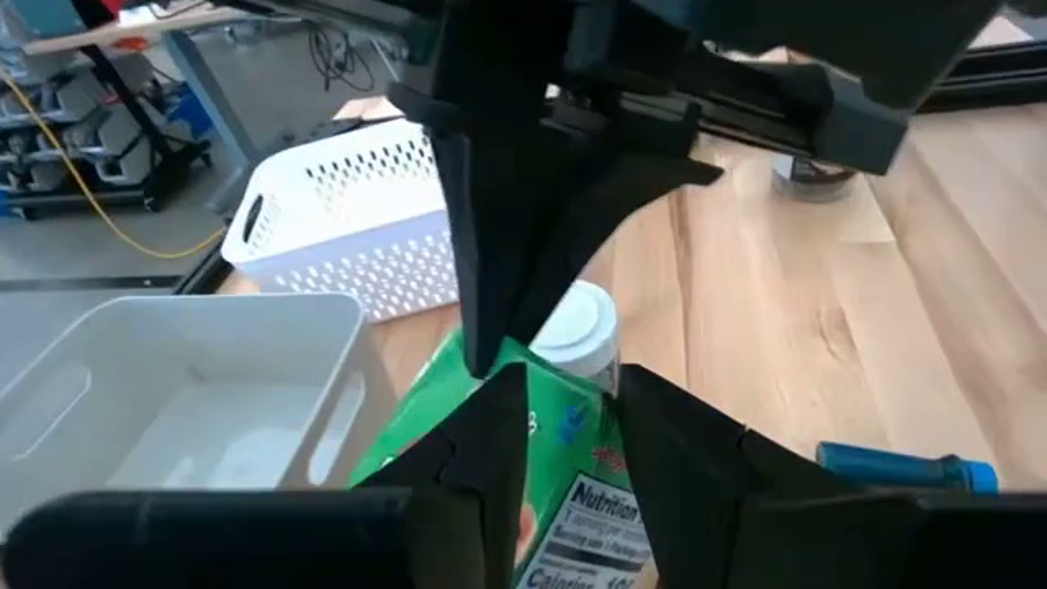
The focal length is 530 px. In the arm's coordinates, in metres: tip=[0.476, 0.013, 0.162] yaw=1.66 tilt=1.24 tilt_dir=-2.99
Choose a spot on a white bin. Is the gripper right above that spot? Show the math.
White bin: pixel (193, 391)
Where the gripper would land: (584, 432)
Gap right in the picture ≈ -0.275 m
Gap up in the picture ≈ 0.171 m
Picture right, in the arm's axes = (cos(yaw), sin(yaw)) = (cos(1.66), sin(1.66)) = (-0.089, 0.996)
Picture up, in the arm's axes = (-sin(yaw), cos(yaw)) = (-0.996, -0.089)
Move = gap right · picture right + gap up · picture up = -0.275 · (-0.089, 0.996) + 0.171 · (-0.996, -0.089) = (-0.146, -0.289) m
New position = tip + move = (0.476, 0.013) + (-0.146, -0.289) = (0.330, -0.276) m
Distance to move = √((-0.146)² + (-0.289)²) = 0.324 m
Lined up (within 0.02 m)? 0.324 ≥ 0.02, so no
